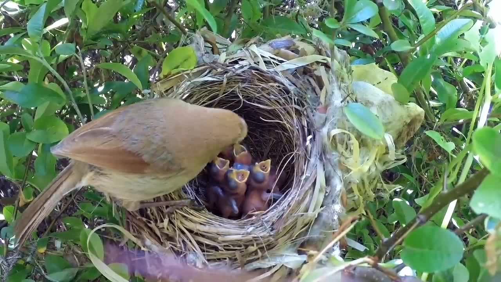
What's the spatial distance between the brown branch near column 432, row 210 and the spot at pixel column 494, row 205 in mm? A rough figure will do.
Around 40 millimetres
i need the depth for the spot at pixel column 494, row 205
Use mm. A rough figure will do.
Around 264 millimetres
What depth would a depth sensor at the camera report for the brown branch near column 432, row 210 in mm? A rough figure will do.
Around 300 millimetres
